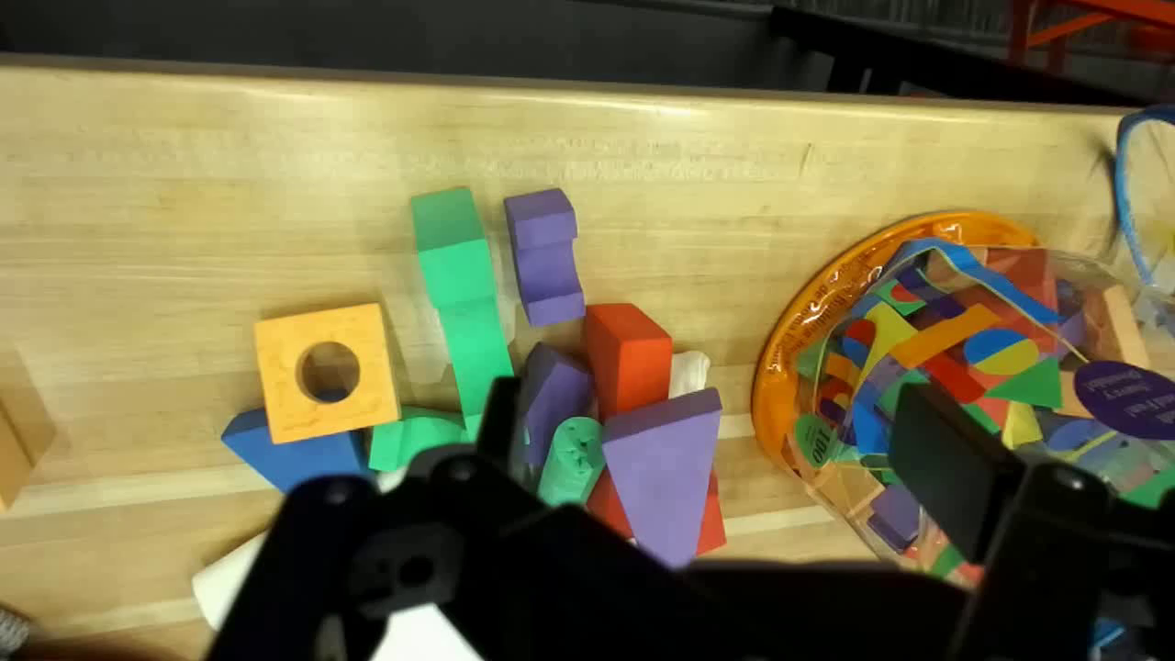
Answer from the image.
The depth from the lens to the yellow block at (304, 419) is 40.4 centimeters.
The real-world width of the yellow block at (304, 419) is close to 7.4 centimeters.
